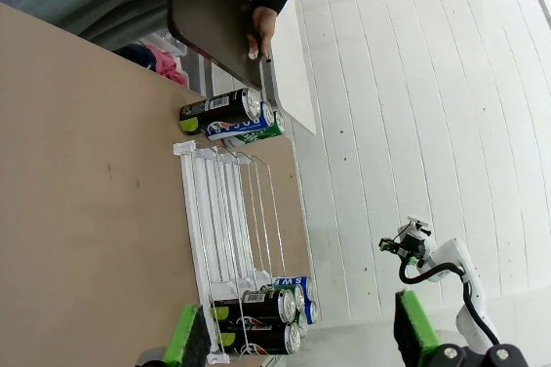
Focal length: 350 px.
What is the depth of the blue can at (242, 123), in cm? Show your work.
Real span ≈ 13.2 cm
Edges: (209, 138), (272, 111)
Span in pixels = √((272 − 209)² + (138 − 111)²) = 69 px
Distance = focal length × real span ÷ span in pixels = 350 × 13.2 ÷ 69 = 67.0 cm
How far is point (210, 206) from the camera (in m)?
0.632
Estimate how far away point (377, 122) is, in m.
2.117
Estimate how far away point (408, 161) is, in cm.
206.4
